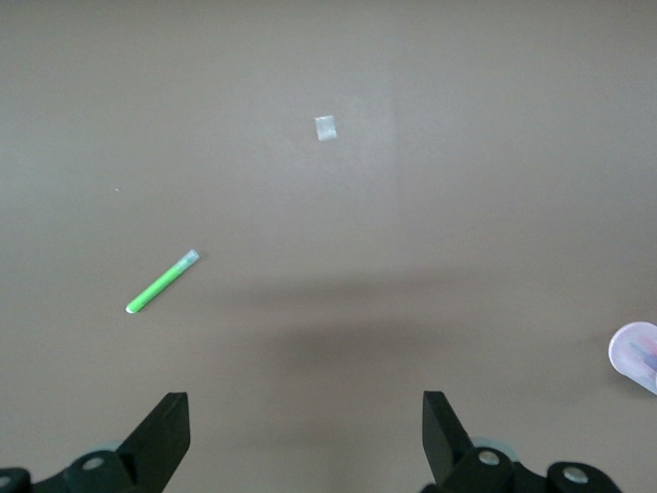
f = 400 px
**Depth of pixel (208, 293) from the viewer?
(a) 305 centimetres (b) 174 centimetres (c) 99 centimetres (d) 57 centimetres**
(d) 57 centimetres

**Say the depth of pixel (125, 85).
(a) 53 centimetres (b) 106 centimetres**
(a) 53 centimetres

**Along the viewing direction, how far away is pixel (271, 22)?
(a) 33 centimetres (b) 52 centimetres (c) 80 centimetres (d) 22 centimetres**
(b) 52 centimetres

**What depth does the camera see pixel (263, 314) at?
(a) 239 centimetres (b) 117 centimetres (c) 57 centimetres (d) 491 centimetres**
(c) 57 centimetres

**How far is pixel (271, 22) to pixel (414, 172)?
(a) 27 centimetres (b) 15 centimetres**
(a) 27 centimetres

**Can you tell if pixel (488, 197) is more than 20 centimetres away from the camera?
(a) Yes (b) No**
(a) Yes

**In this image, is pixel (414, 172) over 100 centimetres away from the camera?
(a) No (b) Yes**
(a) No

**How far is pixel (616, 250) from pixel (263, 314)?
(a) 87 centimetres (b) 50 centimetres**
(b) 50 centimetres

